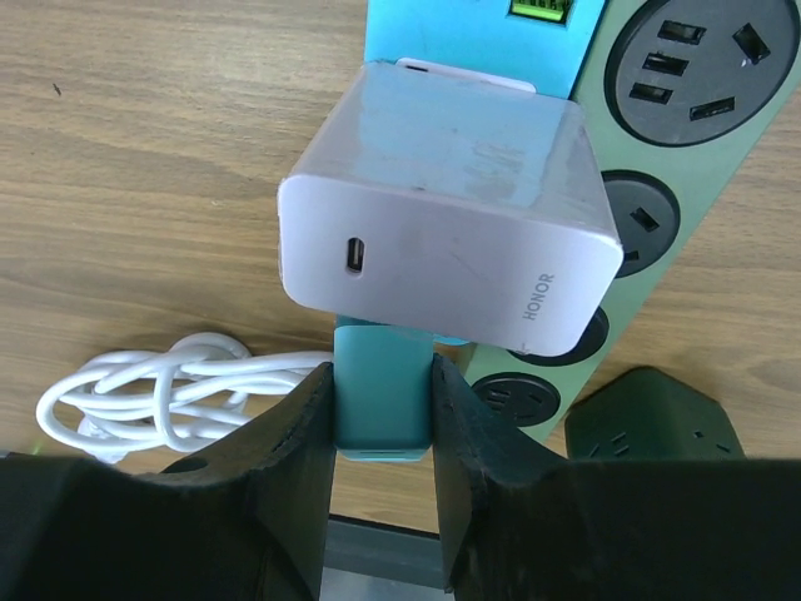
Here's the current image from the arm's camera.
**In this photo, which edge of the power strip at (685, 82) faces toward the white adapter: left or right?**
left

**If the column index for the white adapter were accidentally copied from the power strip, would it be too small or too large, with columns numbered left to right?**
too large

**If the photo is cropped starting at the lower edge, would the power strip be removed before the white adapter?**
no

